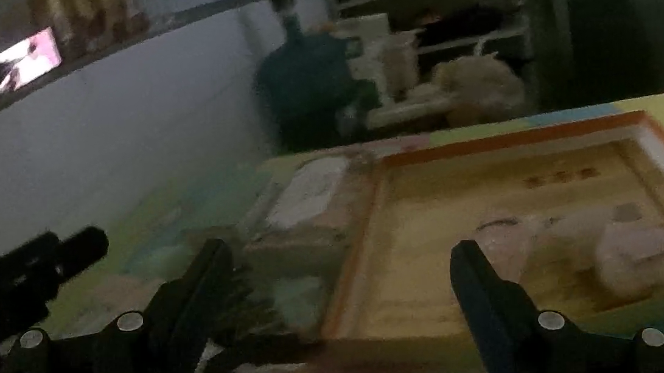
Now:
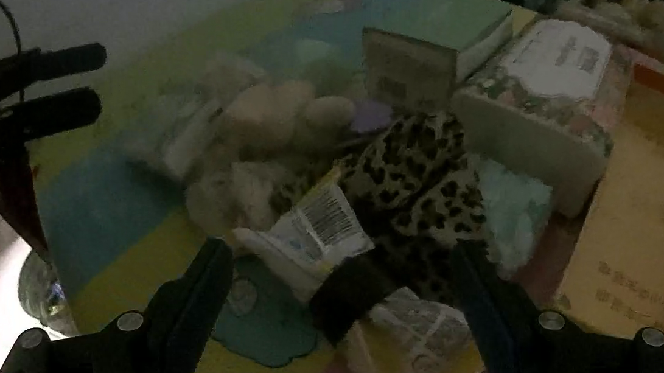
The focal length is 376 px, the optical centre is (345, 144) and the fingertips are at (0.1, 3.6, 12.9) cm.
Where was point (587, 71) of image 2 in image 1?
[322, 194]
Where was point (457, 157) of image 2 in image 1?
[248, 286]
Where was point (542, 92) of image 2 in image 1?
[290, 225]
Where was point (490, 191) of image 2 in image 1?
[279, 295]
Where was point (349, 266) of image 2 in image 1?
[211, 363]
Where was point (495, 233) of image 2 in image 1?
[285, 316]
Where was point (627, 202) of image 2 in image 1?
[398, 254]
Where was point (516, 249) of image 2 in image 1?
[303, 319]
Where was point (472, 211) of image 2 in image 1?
[267, 310]
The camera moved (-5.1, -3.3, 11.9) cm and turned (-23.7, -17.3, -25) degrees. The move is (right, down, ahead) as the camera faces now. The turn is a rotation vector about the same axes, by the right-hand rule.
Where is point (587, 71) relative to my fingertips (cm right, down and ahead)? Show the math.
Same point in image 1: (322, 194)
Lens distortion: too large to triangulate
Estimated depth ≈ 17.4 cm
Right of the camera ≈ 13.4 cm
Down from the camera ≈ -4.0 cm
Offset = (right, down, depth) - fingertips = (13.4, -4.0, 17.4) - (0.1, 3.6, 12.9) = (13.3, -7.6, 4.5) cm
If I closed now, would that point be between the fingertips? no
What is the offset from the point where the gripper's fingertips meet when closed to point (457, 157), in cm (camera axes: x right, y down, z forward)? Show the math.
Same point in image 1: (248, 286)
Lens distortion: too large to triangulate
Estimated depth ≈ 15.8 cm
Right of the camera ≈ 4.9 cm
Down from the camera ≈ 0.6 cm
Offset = (right, down, depth) - fingertips = (4.9, 0.6, 15.8) - (0.1, 3.6, 12.9) = (4.8, -3.0, 2.9) cm
If I closed now, would that point be between the fingertips? no
